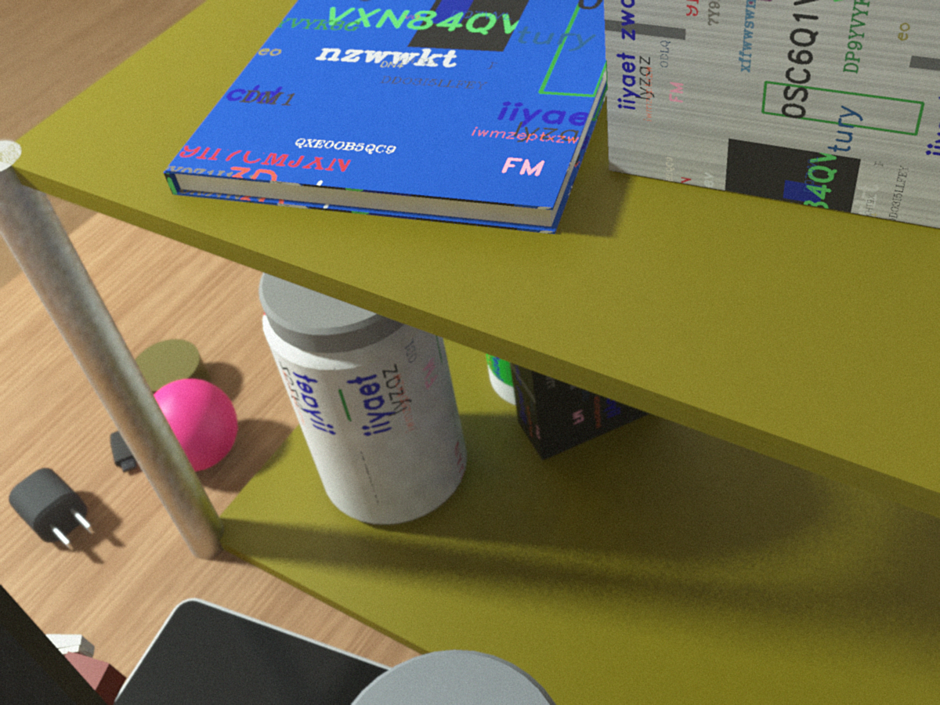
What's the distance to the ball near column 200, row 420 from the camera position? Reply in plain English.
The depth at the ball near column 200, row 420 is 0.537 m.
What's the distance to the point at column 653, row 99 from the camera position? Reply in plain English.
The depth at the point at column 653, row 99 is 0.283 m.
What's the distance to the jar near column 367, row 403 from the camera position? Reply in plain English.
The depth at the jar near column 367, row 403 is 0.445 m.
What's the distance to the plug near column 48, row 505 from the camera position? Reply in plain English.
The depth at the plug near column 48, row 505 is 0.532 m.
What's the distance to the point at column 608, row 69 from the camera position? Reply in plain English.
The depth at the point at column 608, row 69 is 0.283 m.
What's the distance to the point at column 163, row 164 from the camera position? Reply in plain English.
The depth at the point at column 163, row 164 is 0.341 m.
How far is the point at column 265, row 626 from where the picture was taken? Reply in plain English.
The range from the camera to the point at column 265, row 626 is 0.488 m.
Are the camera and the point at column 99, row 414 separated by more than 0.3 m?
Yes
